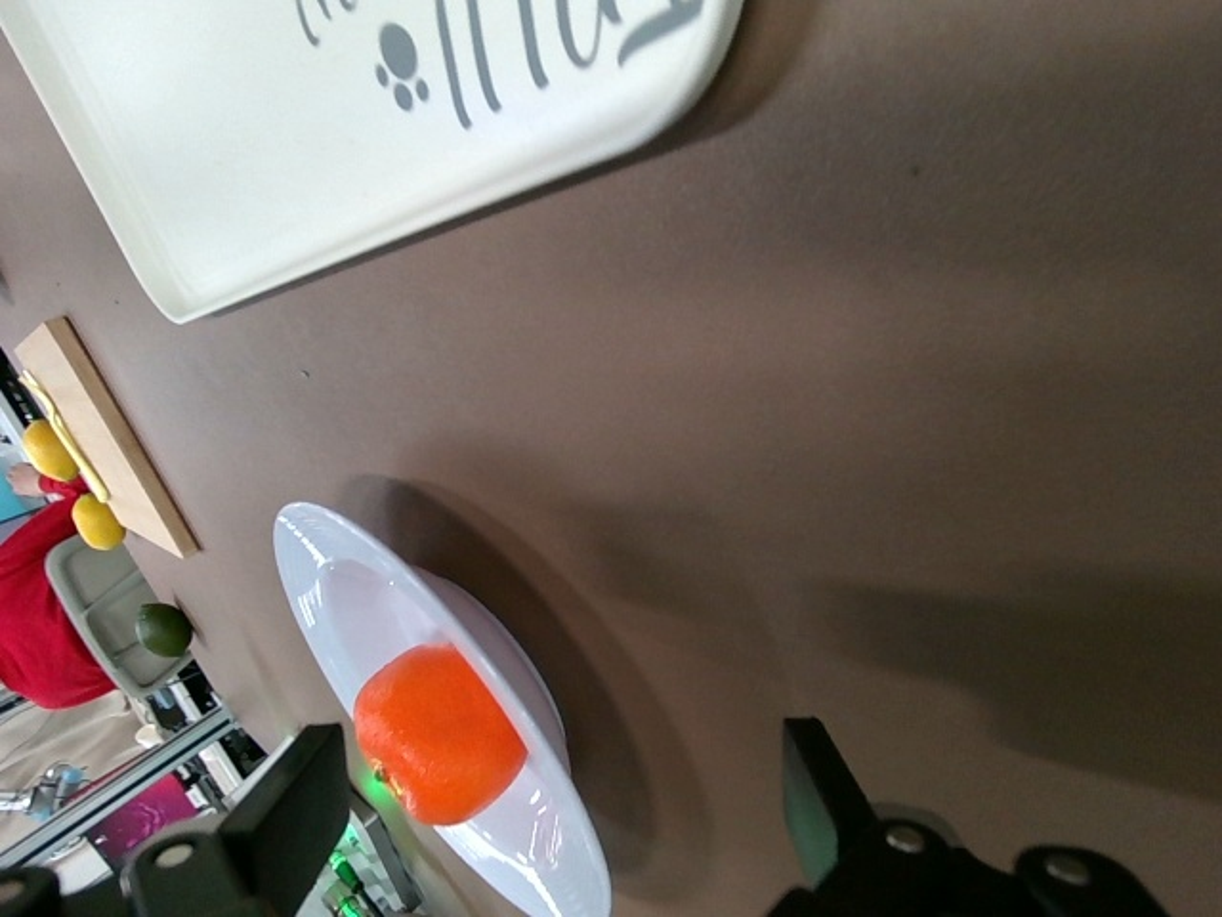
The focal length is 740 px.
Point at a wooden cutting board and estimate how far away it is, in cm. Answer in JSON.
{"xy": [52, 354], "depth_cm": 66.1}
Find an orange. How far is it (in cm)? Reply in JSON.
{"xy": [434, 734], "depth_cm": 28.4}
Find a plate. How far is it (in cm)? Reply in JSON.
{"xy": [367, 606], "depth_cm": 35.1}
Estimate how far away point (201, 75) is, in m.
0.253
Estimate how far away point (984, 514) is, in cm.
13.3
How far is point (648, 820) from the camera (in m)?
0.291
